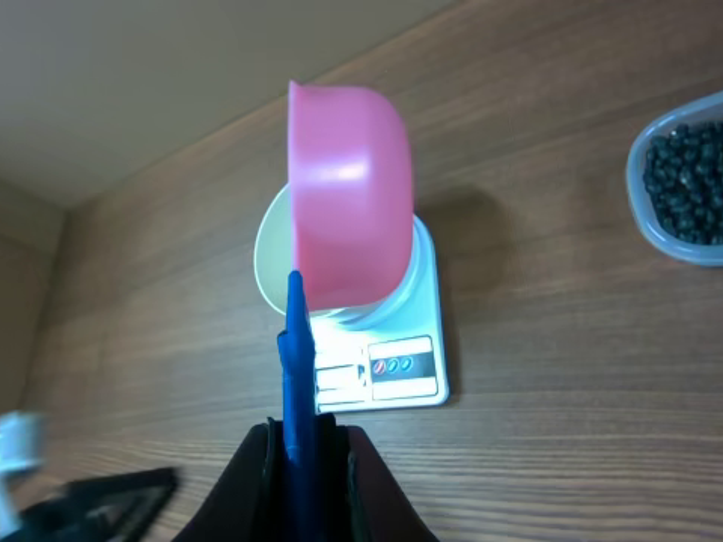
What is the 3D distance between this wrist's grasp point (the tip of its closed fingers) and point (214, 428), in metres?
0.55

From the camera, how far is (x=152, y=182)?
85.8 cm

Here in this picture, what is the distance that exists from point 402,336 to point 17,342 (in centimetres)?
82.7

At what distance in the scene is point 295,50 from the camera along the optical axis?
664 mm

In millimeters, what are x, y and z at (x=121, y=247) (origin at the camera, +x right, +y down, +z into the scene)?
(-436, -42, 844)

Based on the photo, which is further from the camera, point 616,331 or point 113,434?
point 113,434

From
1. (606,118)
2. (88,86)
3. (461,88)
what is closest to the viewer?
(606,118)

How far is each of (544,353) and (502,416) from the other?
2.53 inches

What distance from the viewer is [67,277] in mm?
921

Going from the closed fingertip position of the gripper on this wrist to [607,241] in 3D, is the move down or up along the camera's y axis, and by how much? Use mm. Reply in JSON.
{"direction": "up", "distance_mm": 59}

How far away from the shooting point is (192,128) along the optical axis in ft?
2.62

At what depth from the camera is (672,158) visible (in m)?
0.36

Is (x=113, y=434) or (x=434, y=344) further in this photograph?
(x=113, y=434)

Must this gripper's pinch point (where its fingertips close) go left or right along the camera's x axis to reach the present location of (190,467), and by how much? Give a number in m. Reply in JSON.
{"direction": "left", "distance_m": 0.203}

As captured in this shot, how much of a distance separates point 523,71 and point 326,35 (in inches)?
10.43

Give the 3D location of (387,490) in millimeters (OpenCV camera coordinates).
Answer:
(4, 30, 68)

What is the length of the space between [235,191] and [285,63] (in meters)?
0.20

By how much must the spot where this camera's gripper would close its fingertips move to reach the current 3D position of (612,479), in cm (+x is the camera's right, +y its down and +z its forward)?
(19.3, 11.8, 28.2)

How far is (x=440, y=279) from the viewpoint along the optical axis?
1.639ft

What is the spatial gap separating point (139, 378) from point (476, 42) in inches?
25.13

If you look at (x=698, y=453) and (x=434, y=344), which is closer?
(x=698, y=453)

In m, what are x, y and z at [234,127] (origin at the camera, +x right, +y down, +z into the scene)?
(-0.208, -0.235, 0.779)

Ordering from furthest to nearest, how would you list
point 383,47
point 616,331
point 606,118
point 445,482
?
point 383,47, point 606,118, point 445,482, point 616,331

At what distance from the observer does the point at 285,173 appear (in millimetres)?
673

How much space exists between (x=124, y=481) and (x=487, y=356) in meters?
0.31

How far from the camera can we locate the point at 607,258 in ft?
1.41

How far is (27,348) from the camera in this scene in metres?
0.90
